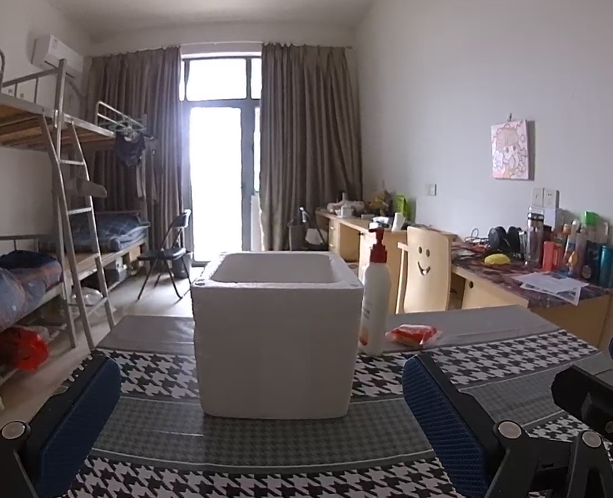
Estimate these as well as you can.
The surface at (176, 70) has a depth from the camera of 3.39 metres.
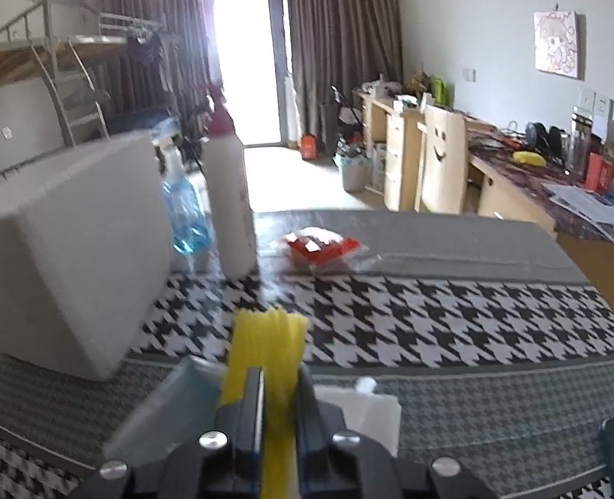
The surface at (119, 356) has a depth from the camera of 0.23 metres.
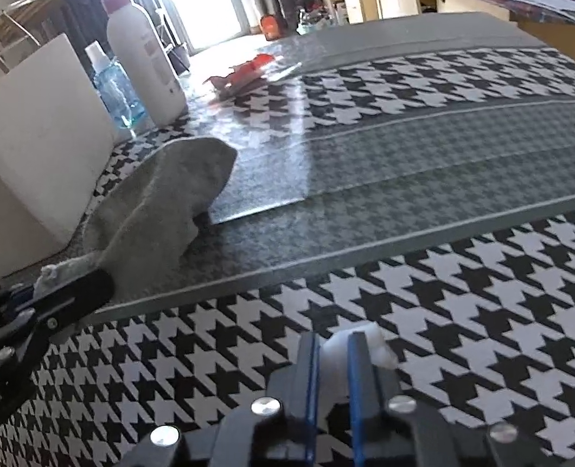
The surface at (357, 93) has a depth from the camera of 0.26 metres.
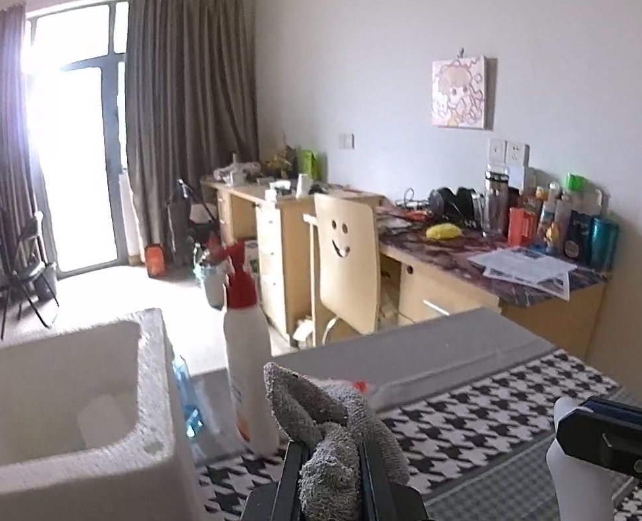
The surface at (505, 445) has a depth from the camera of 0.35 metres.
